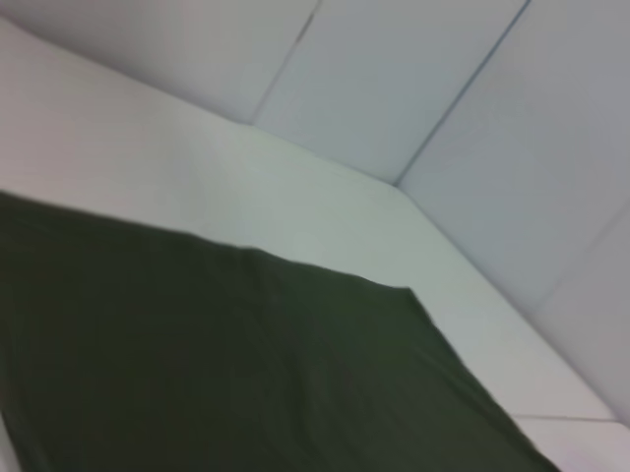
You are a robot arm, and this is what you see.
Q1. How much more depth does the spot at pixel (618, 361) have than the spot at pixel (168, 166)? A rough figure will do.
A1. 20 cm

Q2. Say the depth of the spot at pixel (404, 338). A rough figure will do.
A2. 65 cm

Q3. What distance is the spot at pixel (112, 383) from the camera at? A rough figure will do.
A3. 37 cm

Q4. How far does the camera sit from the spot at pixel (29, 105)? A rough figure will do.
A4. 60 cm

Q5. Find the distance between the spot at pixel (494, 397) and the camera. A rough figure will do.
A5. 66 cm

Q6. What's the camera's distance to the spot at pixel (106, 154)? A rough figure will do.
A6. 61 cm

